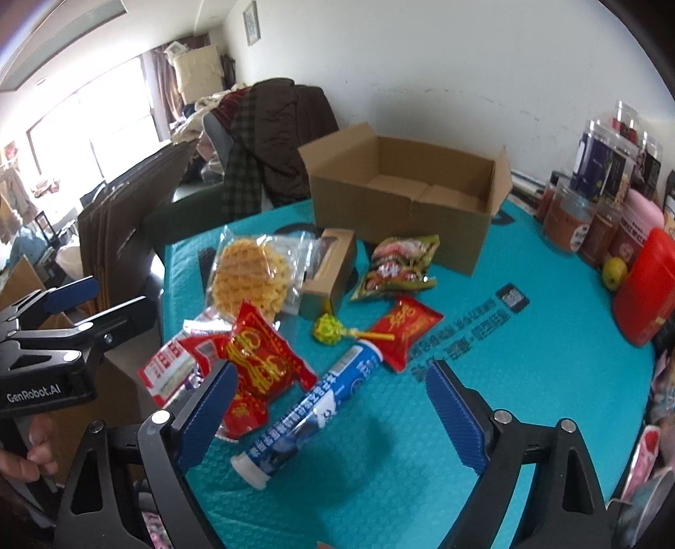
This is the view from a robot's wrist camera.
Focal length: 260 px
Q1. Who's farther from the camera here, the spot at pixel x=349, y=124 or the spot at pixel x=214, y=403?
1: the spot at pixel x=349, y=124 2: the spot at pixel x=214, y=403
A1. 1

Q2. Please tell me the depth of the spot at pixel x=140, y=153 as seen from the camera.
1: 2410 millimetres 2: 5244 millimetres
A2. 1

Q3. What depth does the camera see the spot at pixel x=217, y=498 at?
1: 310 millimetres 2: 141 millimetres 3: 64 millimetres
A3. 2

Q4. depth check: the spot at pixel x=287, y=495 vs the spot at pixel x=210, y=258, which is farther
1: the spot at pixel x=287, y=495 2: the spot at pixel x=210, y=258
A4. 2

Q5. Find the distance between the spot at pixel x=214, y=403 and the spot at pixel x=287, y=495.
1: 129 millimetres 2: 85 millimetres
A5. 1

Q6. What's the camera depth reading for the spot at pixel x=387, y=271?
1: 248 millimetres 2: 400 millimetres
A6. 1

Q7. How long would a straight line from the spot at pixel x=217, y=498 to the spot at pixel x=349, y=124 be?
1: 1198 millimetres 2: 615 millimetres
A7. 1

